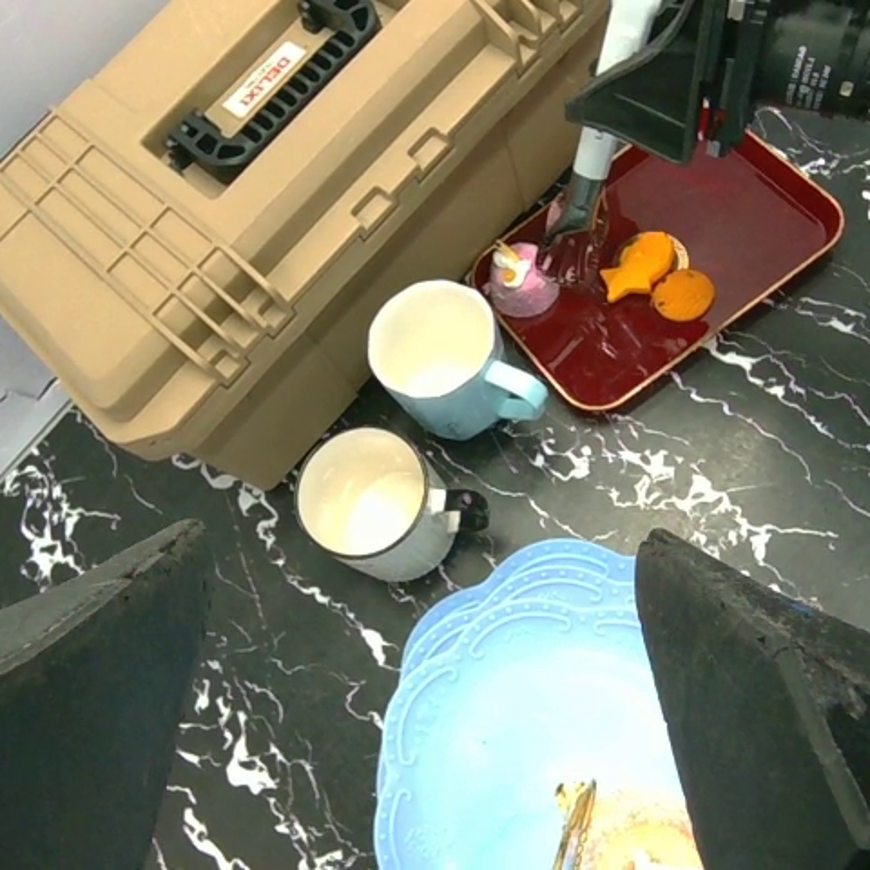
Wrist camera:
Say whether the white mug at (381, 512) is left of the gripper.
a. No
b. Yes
b
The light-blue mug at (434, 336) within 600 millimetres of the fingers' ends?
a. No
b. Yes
b
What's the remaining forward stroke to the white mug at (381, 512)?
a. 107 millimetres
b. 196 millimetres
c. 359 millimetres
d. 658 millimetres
b
